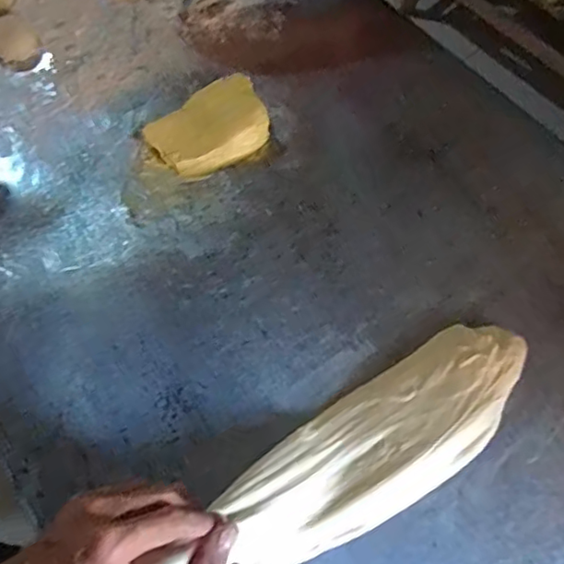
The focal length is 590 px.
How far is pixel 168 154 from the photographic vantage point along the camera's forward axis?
23.58 inches

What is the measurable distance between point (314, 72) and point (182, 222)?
25.9 centimetres

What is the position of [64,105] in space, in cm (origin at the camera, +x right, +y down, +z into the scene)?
(-24.9, -20.2, 63.4)

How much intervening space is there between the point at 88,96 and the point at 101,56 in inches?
2.30

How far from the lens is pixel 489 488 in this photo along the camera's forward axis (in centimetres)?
50.9

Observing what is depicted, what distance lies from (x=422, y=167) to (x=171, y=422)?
1.186 feet

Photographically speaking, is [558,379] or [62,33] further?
[62,33]

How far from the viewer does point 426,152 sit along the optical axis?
63.5 cm

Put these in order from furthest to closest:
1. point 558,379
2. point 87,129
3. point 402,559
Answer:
point 87,129
point 558,379
point 402,559

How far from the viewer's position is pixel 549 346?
0.567m

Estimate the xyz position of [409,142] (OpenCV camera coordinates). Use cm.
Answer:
(13.9, -15.5, 63.8)

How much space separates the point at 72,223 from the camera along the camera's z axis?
580 mm

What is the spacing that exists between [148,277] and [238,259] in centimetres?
8.7

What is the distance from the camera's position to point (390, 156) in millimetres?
628

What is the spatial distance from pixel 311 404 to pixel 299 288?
105mm

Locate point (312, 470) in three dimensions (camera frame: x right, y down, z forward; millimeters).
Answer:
(22, 144, 480)

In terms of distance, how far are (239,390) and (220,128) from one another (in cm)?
26.6

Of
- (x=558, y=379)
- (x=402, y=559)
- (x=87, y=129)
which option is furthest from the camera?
(x=87, y=129)

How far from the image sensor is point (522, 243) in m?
0.599

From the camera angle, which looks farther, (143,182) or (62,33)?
(62,33)

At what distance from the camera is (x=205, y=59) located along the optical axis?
2.202 ft

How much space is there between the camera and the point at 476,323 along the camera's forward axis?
0.561 m
